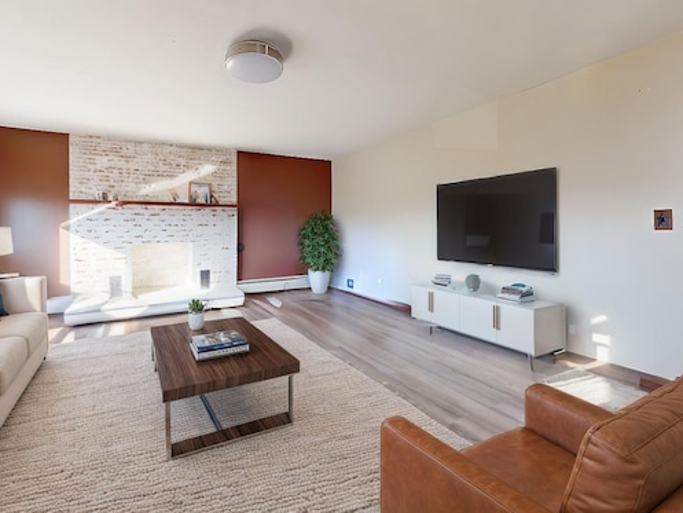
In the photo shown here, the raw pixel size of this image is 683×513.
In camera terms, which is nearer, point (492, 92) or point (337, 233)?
point (492, 92)

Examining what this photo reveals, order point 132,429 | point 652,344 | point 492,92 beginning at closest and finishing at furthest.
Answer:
point 132,429 < point 652,344 < point 492,92

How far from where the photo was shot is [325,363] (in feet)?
10.6

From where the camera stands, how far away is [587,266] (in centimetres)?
349

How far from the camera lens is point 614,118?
3.26 m

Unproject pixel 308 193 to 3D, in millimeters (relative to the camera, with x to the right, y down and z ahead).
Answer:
(-689, -1254, 7036)

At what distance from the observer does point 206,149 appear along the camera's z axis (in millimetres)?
5910

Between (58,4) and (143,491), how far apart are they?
2.87 metres

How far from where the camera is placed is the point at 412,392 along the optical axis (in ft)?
9.06

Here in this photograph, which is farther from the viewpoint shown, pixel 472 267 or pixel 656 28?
pixel 472 267

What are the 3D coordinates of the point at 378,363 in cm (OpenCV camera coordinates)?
(32, 98, 331)

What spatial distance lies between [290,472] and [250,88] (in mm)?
3329

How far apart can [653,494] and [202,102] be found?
170 inches

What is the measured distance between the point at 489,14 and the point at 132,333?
4470mm

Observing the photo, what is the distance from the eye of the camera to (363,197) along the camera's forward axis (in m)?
6.39

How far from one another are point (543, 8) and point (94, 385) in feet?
13.7

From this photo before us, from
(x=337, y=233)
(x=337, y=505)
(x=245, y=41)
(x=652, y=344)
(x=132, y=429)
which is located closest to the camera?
(x=337, y=505)

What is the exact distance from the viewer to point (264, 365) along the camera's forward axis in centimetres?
211

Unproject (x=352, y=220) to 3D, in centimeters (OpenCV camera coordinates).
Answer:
(17, -67, 672)

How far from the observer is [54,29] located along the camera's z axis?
2.34 metres

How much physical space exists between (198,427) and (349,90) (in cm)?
330

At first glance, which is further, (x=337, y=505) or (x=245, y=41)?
(x=245, y=41)

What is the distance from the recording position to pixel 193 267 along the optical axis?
230 inches
